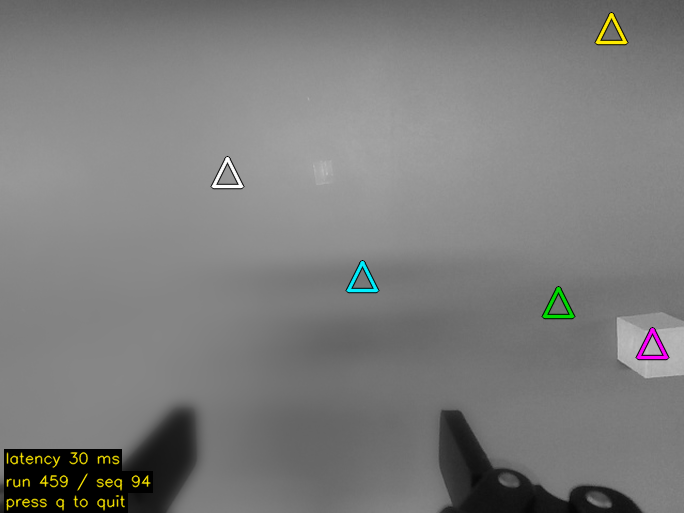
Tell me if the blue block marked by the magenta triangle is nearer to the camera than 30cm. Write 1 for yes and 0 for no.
0
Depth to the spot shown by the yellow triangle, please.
The spot shown by the yellow triangle sits about 48.3cm away.
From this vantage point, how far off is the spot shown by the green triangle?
It's 54.8cm away.
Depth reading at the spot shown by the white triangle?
That's 53.8cm.
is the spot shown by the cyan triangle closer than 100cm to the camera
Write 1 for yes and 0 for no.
1
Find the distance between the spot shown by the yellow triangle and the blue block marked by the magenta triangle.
Estimated: 38.3cm.
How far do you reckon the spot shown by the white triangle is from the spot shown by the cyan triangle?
~22.4cm
